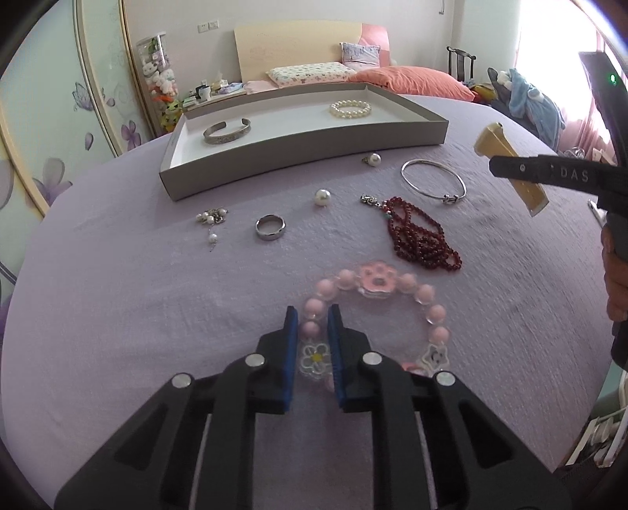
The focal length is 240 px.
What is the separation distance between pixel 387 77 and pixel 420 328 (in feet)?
4.438

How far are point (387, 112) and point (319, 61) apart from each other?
80.53 inches

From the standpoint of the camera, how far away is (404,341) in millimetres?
114

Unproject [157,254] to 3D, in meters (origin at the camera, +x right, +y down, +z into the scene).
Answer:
(-0.122, -0.001, 0.160)

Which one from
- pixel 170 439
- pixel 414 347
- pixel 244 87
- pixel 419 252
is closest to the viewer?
pixel 170 439

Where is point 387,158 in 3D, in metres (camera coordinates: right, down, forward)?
(0.077, -0.101, 0.229)

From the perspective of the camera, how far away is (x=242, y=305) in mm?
134

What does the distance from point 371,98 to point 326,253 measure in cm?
35.3

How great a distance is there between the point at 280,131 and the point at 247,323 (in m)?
0.245

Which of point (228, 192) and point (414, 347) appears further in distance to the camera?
point (228, 192)

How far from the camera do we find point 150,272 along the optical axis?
0.150 metres

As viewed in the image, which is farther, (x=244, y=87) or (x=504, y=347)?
(x=244, y=87)

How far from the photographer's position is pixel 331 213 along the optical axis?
17.8 centimetres

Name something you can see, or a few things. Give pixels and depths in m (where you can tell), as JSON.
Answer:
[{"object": "pink bead bracelet", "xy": [426, 294]}, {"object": "silver cuff", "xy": [227, 132], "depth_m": 0.287}, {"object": "silver bangle", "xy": [433, 179]}, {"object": "grey tray", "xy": [298, 155], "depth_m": 0.212}, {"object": "pearl bracelet", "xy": [350, 109]}]

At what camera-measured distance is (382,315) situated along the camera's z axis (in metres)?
0.125

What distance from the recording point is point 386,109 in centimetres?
32.6

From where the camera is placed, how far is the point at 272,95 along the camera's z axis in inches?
12.87

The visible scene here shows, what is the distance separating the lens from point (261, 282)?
143 millimetres
